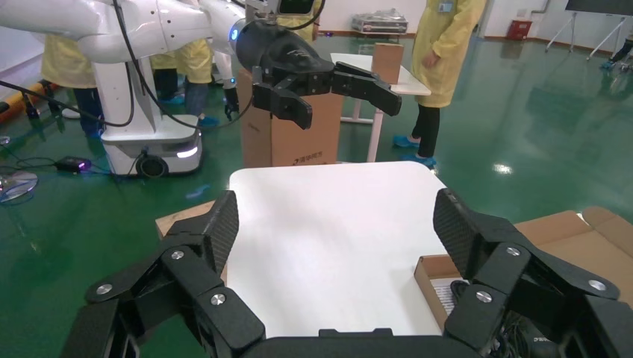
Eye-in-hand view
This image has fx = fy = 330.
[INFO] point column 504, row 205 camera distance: 2.19 meters
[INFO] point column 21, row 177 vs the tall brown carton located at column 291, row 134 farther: point column 21, row 177
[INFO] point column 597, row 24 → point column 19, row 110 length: 8.29 meters
